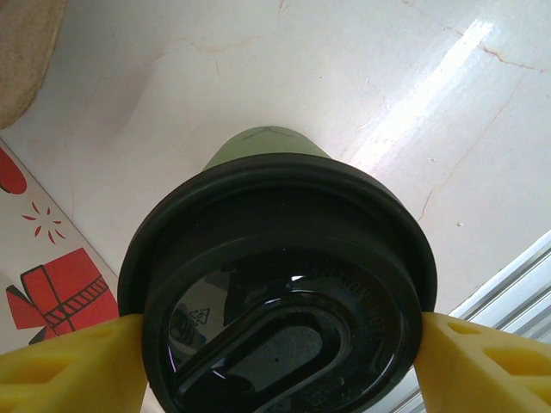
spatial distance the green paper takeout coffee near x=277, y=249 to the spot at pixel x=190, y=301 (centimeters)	2.4
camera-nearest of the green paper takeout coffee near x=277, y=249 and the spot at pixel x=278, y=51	green paper takeout coffee near x=277, y=249
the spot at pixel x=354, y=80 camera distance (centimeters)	17.3
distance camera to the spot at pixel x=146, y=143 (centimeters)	18.2
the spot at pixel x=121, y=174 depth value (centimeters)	18.9
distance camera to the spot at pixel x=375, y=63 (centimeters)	17.0
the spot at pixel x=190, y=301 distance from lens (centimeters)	7.5
